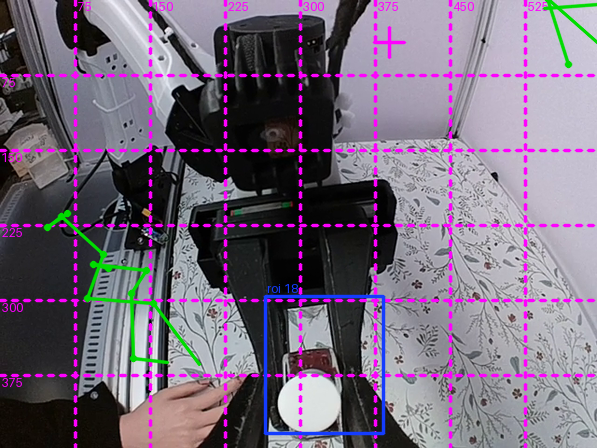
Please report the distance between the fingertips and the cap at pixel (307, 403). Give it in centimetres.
Approximately 2.5 centimetres.
